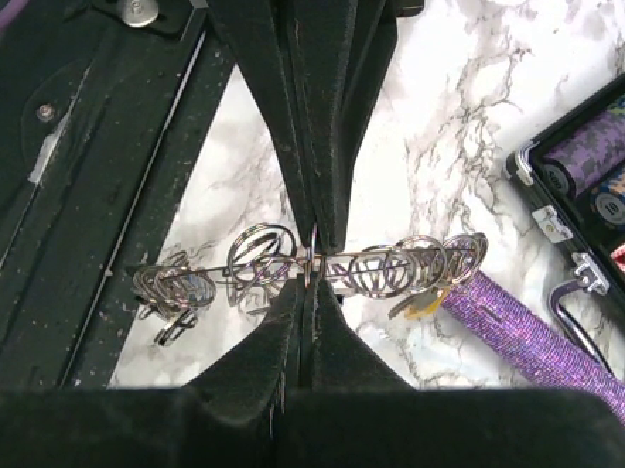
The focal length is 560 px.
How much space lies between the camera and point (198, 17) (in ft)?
1.38

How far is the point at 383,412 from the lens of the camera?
33mm

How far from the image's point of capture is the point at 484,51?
1.468ft

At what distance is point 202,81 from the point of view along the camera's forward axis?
0.41 meters

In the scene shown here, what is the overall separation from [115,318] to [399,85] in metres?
0.27

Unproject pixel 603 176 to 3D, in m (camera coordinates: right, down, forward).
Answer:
(0.219, -0.044, 0.407)

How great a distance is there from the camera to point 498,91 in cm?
44.3

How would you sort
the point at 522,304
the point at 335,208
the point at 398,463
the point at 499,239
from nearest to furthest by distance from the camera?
the point at 398,463 < the point at 335,208 < the point at 522,304 < the point at 499,239

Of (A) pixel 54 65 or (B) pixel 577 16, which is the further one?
(B) pixel 577 16

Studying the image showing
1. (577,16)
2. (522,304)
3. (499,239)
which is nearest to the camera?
(522,304)

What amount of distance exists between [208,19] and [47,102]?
13.3cm

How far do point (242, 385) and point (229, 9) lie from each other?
8.9 cm

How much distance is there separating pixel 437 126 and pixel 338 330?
1.155ft

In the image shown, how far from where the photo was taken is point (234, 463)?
0.158 ft

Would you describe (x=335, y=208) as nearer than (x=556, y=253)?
Yes

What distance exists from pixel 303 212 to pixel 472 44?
35.1 cm

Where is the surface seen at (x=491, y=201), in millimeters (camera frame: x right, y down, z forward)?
(139, -25, 425)

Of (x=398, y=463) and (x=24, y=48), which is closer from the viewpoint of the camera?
(x=398, y=463)

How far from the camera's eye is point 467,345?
402 mm

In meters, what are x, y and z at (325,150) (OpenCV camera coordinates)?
(0.004, -0.022, 0.148)

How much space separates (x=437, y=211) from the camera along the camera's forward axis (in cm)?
41.8

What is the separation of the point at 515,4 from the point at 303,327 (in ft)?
1.46

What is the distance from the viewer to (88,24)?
0.41m
